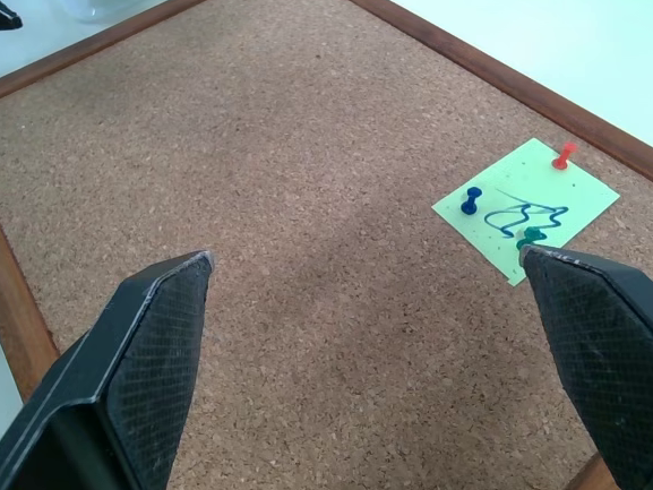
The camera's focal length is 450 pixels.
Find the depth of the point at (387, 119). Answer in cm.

I'd say 25.3 centimeters.

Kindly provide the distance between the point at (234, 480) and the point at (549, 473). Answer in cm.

Looks like 11.0 centimeters.

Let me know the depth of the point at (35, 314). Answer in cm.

20.2 centimeters.

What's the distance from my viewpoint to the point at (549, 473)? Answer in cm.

I'd say 15.4 centimeters.

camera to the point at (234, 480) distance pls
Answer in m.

0.160 meters from the camera.

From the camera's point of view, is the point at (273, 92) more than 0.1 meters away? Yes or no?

Yes.

